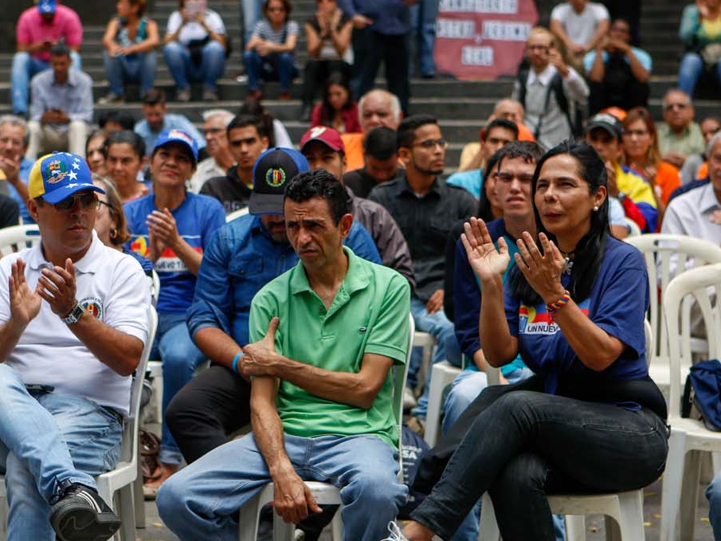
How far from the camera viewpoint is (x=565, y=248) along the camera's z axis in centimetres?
464

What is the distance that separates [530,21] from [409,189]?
22.8 feet

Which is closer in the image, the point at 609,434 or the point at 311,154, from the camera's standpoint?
the point at 609,434

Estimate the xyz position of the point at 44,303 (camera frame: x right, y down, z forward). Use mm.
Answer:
(-1101, 114, 4866)

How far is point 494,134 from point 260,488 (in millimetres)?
3445

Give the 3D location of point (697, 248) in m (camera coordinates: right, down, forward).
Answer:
(1.55, -0.10, 6.54)

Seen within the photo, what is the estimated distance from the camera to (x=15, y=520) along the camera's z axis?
443 centimetres

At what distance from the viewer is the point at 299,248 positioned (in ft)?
15.8

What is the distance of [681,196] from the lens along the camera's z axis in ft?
23.5

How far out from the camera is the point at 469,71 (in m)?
13.5

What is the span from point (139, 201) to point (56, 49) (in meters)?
5.39

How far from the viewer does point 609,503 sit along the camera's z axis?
4.44 metres

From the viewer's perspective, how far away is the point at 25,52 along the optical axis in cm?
1268

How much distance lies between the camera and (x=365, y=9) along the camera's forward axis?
37.9ft

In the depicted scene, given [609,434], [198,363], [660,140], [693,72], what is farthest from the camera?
[693,72]

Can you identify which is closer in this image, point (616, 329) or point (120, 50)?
point (616, 329)

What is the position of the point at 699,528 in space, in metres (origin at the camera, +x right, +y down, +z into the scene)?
(1.41, 1.08, 5.93)

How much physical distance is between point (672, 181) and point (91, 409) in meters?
5.49

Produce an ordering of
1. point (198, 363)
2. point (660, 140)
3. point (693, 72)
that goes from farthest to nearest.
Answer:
point (693, 72)
point (660, 140)
point (198, 363)

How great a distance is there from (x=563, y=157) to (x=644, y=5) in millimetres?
12427

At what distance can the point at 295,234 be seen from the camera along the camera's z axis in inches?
190

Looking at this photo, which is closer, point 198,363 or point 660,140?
point 198,363

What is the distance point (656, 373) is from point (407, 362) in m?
1.67
